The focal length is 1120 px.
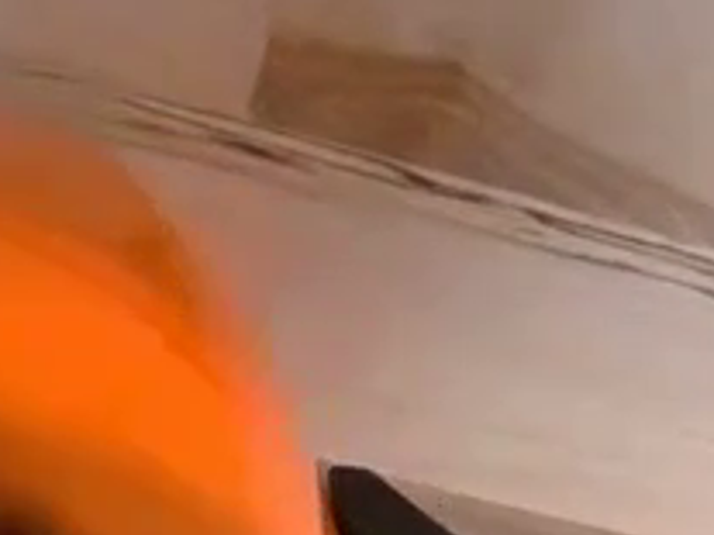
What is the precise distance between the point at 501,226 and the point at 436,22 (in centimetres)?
2.8

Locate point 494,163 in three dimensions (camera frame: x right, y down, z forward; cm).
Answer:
(1.7, -1.3, 15.0)

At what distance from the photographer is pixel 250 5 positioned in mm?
139

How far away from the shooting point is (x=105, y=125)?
0.467 feet

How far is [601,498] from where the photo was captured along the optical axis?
0.169 m

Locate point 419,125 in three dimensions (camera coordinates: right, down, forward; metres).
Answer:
(0.007, -0.018, 0.147)

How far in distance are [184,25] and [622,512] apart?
0.094 m

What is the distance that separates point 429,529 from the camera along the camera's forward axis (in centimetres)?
9.2

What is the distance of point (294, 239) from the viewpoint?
150 mm

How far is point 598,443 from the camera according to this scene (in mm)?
166

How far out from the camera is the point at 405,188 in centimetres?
14.9

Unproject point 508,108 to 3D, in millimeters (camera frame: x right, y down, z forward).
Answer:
(18, -20, 148)

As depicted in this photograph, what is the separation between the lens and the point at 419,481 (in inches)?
6.50

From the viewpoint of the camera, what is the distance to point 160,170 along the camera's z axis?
0.145 metres

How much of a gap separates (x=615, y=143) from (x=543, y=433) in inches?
1.65

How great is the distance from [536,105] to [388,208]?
0.022 metres

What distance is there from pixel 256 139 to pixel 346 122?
1.2 cm
